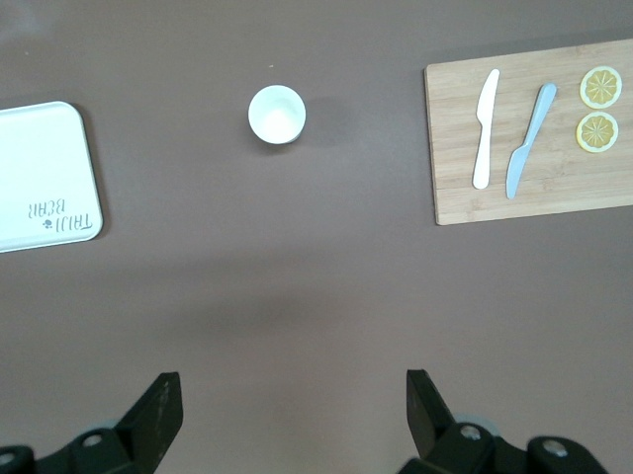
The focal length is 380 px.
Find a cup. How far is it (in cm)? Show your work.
Location: (275, 109)
Edge pixels: (276, 85), (276, 143)
Size in pixels = 143 - 85 = 58 px
Actual size ≈ 8.5 cm
Distance = focal length × actual size / size in pixels = 380 × 8.5 / 58 = 55.7 cm
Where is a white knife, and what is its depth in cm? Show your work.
Location: (487, 99)
Edge pixels: (478, 189), (489, 73)
Size in pixels = √((489 - 478)² + (189 - 73)²) = 117 px
Actual size ≈ 17.0 cm
Distance = focal length × actual size / size in pixels = 380 × 17.0 / 117 = 55.2 cm
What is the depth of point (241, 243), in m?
0.62
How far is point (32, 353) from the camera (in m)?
0.65
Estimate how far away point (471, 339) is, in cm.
61.9
